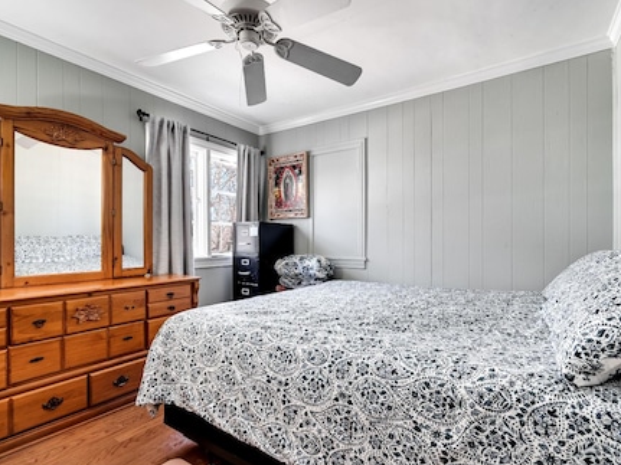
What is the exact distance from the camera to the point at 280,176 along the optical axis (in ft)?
14.1

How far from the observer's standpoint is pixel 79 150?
262 cm

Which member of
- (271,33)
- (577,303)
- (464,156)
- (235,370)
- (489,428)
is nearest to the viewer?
(489,428)

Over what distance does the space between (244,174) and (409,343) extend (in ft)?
10.5

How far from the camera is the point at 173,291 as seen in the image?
9.13 feet

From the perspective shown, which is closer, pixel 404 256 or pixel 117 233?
pixel 117 233

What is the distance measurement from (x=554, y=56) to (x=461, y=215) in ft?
4.62

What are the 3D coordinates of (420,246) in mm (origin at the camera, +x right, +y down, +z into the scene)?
(1081, 143, 3320)

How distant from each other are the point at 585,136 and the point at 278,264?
9.74 ft

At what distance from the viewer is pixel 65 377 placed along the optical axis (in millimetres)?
2122

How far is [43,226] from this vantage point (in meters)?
2.42

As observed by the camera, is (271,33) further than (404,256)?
No

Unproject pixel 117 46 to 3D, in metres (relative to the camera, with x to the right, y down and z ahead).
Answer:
(-1.46, -1.41, 2.65)

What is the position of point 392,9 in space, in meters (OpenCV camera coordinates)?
(0.53, -1.43, 2.20)

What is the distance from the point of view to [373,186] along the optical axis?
11.9ft

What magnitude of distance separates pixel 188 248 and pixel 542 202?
3.20m

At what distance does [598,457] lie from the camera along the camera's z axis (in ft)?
2.68

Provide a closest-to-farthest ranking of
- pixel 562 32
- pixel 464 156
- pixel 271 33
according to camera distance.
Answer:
pixel 271 33, pixel 562 32, pixel 464 156

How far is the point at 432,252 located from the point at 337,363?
226 cm

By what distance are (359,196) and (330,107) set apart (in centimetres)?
106

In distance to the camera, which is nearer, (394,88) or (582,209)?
(582,209)

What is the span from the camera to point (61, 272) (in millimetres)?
2465

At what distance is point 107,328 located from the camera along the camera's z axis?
235 centimetres
